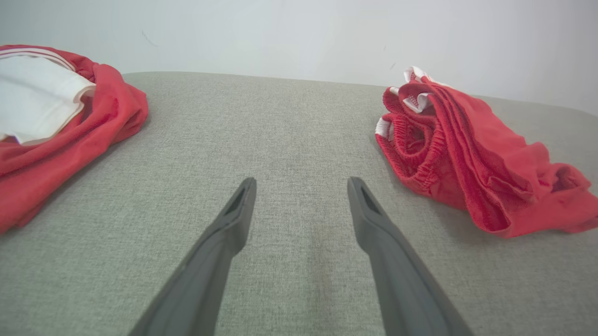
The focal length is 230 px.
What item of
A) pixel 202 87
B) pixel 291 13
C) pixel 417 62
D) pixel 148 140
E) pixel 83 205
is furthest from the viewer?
pixel 417 62

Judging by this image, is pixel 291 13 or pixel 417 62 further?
pixel 417 62

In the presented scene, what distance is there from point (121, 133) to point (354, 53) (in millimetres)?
538

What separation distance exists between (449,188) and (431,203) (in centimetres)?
2.0

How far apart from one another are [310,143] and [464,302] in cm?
18.2

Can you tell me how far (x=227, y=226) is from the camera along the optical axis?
3.13 inches

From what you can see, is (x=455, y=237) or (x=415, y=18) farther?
(x=415, y=18)

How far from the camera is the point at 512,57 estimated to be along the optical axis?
0.565 m

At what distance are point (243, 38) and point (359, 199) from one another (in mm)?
585

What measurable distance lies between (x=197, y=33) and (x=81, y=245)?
0.553m

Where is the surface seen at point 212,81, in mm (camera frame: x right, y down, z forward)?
(-141, -156, 359)

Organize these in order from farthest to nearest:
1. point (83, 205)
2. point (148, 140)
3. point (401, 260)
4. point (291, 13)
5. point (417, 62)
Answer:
point (417, 62)
point (291, 13)
point (148, 140)
point (83, 205)
point (401, 260)

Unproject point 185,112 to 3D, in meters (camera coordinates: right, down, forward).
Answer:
(-0.141, -0.082, 0.273)

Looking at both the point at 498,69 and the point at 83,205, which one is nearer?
the point at 83,205

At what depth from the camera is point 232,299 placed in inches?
5.41

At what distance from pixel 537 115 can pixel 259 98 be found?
1.511 feet

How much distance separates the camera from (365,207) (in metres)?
0.090

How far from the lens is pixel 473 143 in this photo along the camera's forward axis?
0.167m

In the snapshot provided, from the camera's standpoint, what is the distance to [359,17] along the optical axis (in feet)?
1.687

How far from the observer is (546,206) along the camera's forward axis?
162 millimetres

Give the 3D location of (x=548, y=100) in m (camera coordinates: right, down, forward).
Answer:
(0.737, -0.236, 0.633)

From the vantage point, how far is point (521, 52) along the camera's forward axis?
555mm

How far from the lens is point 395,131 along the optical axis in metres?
0.217
